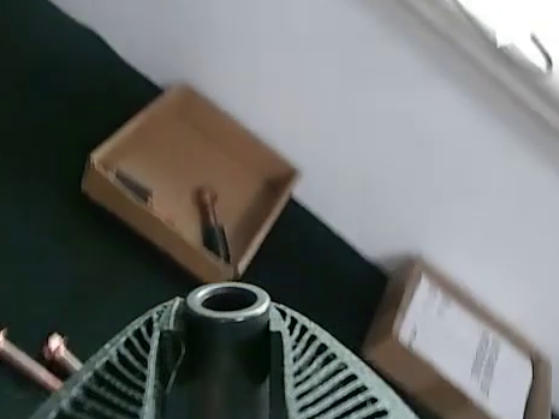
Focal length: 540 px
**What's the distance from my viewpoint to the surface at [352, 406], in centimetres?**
Maybe 10 cm.

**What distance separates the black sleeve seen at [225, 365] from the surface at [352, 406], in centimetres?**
roughly 4 cm

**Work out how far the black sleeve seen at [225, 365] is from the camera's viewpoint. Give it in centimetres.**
It's about 12 cm away.

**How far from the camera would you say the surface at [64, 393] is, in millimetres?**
It's 93 mm away.

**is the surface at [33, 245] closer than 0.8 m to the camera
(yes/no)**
yes

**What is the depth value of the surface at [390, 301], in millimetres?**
About 559 mm.

